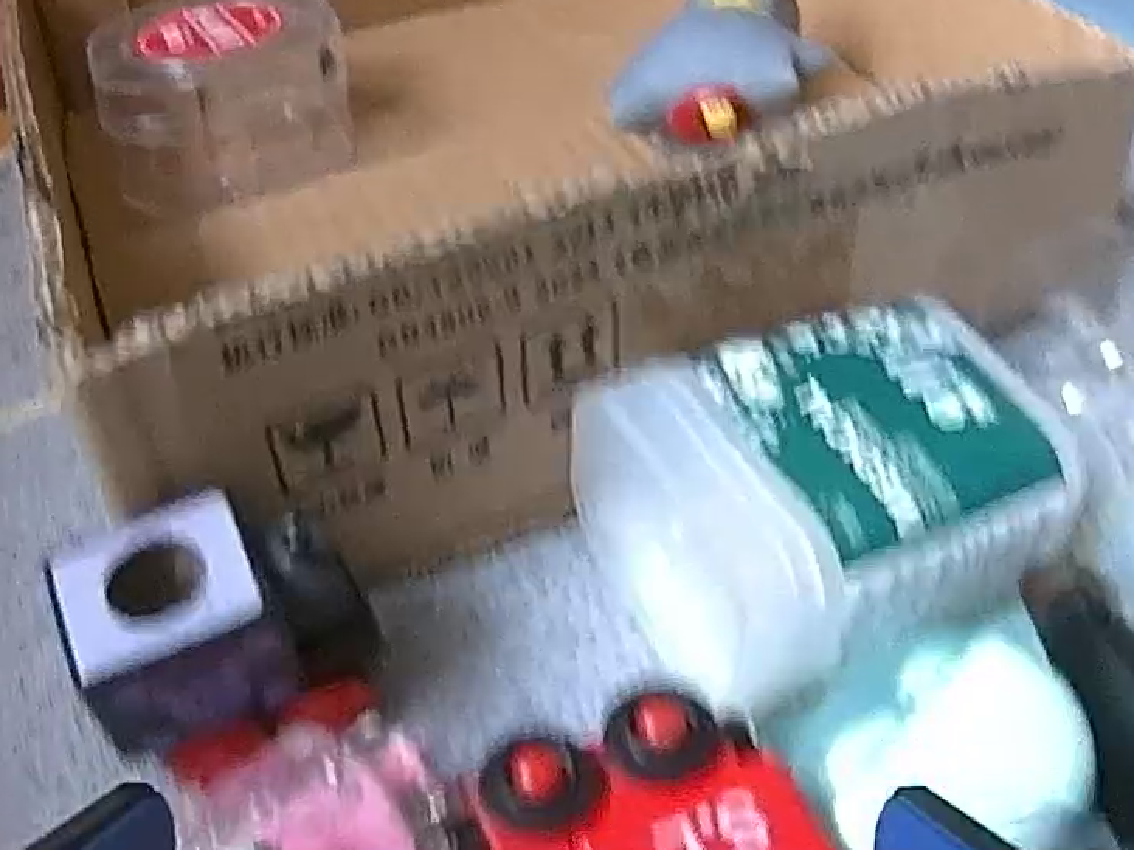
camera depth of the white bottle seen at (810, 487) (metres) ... 0.192
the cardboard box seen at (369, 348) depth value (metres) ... 0.190
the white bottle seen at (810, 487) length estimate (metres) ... 0.090
